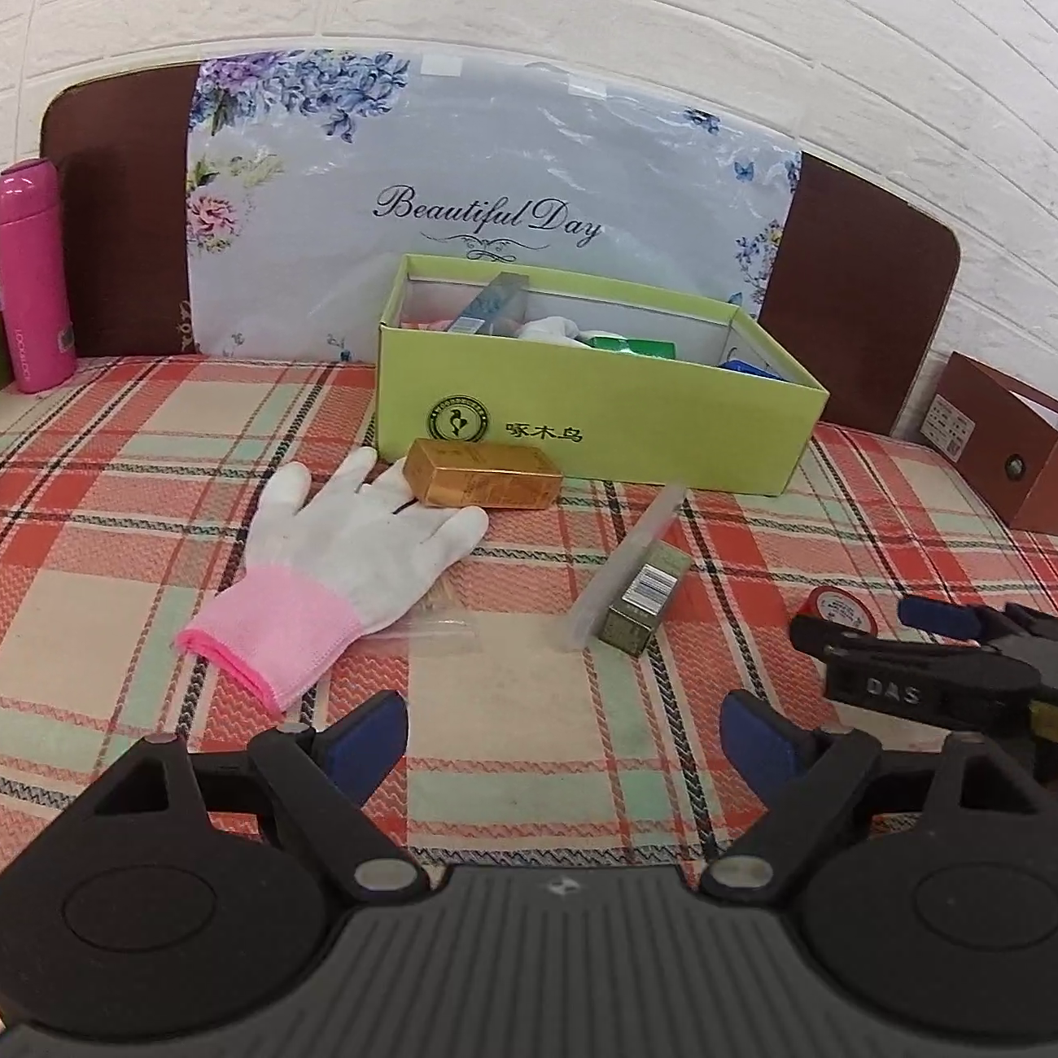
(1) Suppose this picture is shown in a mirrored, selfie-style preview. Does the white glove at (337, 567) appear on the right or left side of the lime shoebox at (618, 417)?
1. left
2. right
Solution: 2
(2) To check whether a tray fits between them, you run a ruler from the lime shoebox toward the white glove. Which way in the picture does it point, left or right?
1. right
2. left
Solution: 2
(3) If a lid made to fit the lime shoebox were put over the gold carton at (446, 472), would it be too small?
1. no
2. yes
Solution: 1
